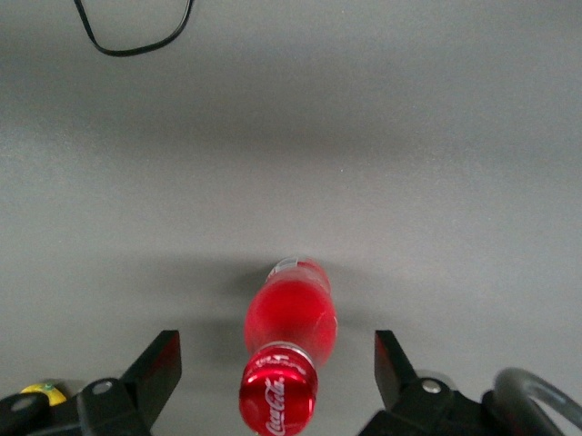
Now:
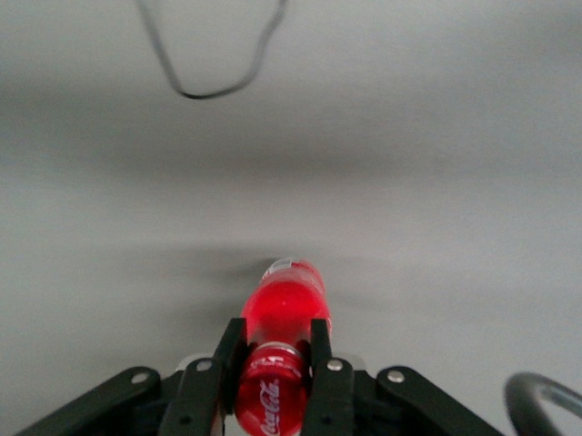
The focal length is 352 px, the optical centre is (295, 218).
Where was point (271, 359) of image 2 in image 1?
moved
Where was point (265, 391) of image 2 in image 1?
moved
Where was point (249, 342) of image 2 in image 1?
moved
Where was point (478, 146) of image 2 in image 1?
[440, 124]
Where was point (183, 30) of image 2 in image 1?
out of view
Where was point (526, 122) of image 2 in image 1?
[502, 97]
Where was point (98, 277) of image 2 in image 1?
out of view
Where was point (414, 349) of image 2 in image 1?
[348, 375]
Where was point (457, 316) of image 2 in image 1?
[406, 337]
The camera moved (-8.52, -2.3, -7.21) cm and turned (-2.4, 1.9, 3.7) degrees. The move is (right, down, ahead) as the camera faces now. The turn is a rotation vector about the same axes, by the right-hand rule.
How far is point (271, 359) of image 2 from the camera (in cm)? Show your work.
Match in image 1: it moved, so can't triangulate
Depth by eye ≈ 11.4 cm
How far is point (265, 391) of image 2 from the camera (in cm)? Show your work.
Match in image 1: it moved, so can't triangulate
Depth by eye ≈ 11.2 cm
